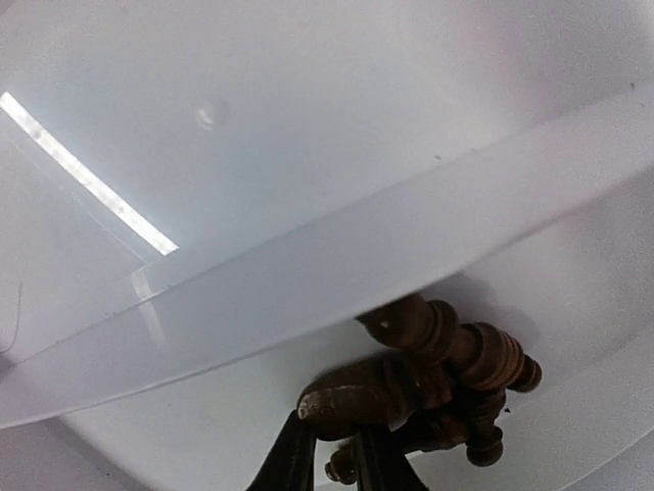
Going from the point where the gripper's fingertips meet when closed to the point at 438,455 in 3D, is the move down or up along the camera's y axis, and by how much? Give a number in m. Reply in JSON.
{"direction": "down", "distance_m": 0.026}

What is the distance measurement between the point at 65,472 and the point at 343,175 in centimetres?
15.5

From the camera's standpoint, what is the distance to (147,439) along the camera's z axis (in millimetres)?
98

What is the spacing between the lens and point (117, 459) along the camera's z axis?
105mm

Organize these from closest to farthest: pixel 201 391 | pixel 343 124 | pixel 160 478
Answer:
pixel 343 124 < pixel 201 391 < pixel 160 478

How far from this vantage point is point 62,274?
0.230ft

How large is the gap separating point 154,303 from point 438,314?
0.065 m

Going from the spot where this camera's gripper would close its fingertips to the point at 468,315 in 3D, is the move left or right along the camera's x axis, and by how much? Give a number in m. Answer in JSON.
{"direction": "right", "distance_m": 0.035}

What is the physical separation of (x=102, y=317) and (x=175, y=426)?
45 mm

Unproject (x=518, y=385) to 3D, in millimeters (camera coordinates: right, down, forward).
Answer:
(56, 42, 86)

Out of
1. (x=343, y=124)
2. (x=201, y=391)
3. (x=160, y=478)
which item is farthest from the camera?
(x=160, y=478)

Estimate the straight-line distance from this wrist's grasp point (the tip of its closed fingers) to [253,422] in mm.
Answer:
24

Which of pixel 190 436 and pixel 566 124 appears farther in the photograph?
pixel 190 436

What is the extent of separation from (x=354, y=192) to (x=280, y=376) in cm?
5.2

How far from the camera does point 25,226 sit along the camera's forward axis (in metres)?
0.064

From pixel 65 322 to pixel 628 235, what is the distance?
167 mm

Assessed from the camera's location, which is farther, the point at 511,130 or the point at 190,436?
the point at 190,436

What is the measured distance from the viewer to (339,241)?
7.1 cm

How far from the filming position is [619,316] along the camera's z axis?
0.306ft

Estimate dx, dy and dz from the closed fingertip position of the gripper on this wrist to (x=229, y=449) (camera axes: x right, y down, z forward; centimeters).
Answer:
(-3.5, 1.8, 0.8)

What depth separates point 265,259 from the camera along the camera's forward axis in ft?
0.236

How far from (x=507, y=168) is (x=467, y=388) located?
5.5 cm

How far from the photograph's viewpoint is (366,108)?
62 mm

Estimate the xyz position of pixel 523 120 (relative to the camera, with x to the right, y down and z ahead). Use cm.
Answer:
(4.2, -2.7, 6.4)

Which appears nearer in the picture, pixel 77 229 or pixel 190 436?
pixel 77 229

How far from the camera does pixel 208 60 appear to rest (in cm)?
5.5

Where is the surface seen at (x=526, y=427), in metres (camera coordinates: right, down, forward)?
(0.073, 0.067, 0.101)
